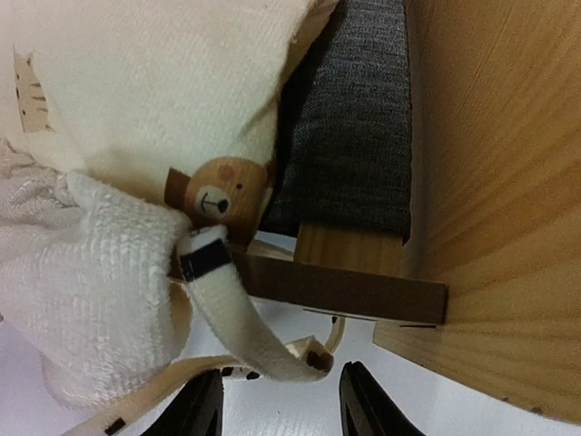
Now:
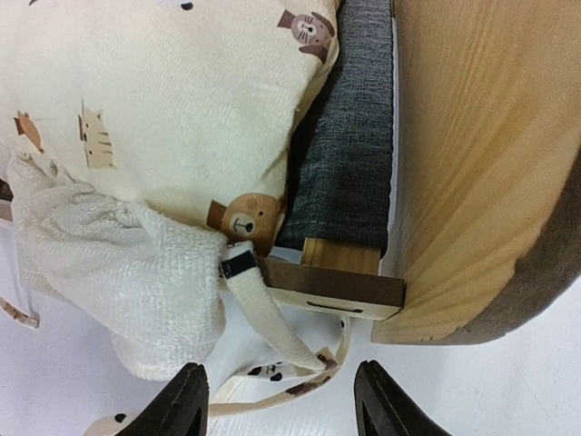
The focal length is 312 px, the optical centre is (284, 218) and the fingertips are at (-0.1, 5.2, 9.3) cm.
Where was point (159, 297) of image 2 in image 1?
[84, 299]
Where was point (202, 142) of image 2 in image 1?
[157, 84]
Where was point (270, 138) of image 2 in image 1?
[254, 79]
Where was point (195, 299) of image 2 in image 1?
[134, 304]
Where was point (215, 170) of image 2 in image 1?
[174, 124]
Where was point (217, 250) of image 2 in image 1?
[171, 231]
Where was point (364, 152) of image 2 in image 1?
[377, 109]
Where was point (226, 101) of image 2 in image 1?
[192, 28]
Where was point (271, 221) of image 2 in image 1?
[254, 197]
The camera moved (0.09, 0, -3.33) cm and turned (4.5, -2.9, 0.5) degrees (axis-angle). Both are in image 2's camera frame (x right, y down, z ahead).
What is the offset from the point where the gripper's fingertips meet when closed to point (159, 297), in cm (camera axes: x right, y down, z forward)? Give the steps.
Same point in image 1: (84, 299)
Lens distortion: too large to triangulate
Depth ≈ 9.3 cm
Right of the camera ≈ -4.0 cm
Down from the camera ≈ 2.5 cm
From the fingertips = (right, down, depth) - fingertips = (-4.0, 2.5, 9.3) - (-0.1, 5.2, 9.3) = (-3.9, -2.7, 0.0) cm
Is that point where the fingertips would close? no
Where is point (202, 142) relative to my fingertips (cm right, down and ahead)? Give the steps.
Same point in image 1: (157, 84)
Lens distortion: too large to triangulate
Depth ≈ 10.2 cm
Right of the camera ≈ -2.8 cm
Down from the camera ≈ -2.6 cm
From the fingertips = (right, down, depth) - fingertips = (-2.8, -2.6, 10.2) - (-0.1, 5.2, 9.3) = (-2.7, -7.8, 0.9) cm
Is that point where the fingertips would close? no
